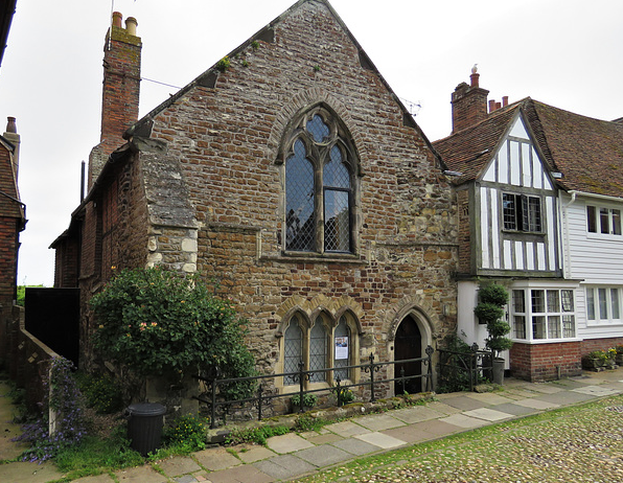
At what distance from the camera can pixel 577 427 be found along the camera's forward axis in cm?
853

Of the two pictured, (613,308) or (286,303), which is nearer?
(286,303)

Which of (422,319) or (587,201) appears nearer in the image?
(422,319)

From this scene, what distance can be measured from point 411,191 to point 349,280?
300 cm

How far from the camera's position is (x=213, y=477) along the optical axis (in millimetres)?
6223

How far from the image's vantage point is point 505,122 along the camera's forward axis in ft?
45.4

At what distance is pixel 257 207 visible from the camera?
9942mm

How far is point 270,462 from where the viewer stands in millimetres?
6754

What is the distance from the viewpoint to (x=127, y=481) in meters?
6.01

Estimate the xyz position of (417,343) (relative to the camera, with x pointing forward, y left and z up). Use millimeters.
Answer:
(12237, -2765, -2653)

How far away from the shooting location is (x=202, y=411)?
877 centimetres

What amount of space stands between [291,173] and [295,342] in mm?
3810

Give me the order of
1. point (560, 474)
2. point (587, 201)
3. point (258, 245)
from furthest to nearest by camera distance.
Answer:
point (587, 201) > point (258, 245) > point (560, 474)

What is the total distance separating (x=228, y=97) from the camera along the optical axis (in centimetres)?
993

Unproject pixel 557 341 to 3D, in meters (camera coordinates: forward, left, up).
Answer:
(13.08, -6.87, -2.78)

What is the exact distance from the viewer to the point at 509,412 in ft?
31.0

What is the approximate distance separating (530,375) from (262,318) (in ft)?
25.2

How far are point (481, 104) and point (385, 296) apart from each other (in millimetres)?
10161

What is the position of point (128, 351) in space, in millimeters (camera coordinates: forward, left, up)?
(7136, 2777, -1667)

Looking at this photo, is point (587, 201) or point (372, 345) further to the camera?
point (587, 201)

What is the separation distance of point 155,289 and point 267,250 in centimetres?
307

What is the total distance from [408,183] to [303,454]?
24.1ft

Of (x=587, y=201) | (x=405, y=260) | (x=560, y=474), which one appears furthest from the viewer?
(x=587, y=201)
